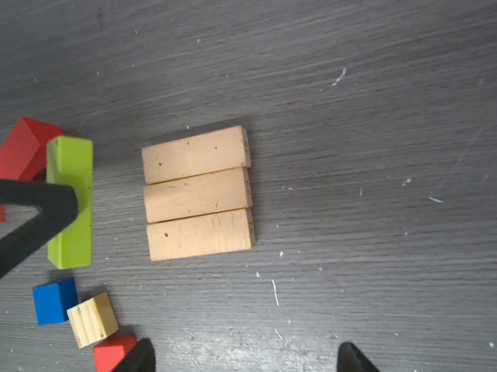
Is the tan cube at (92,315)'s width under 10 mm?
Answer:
no
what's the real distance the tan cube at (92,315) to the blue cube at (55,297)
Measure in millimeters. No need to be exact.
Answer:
37 mm
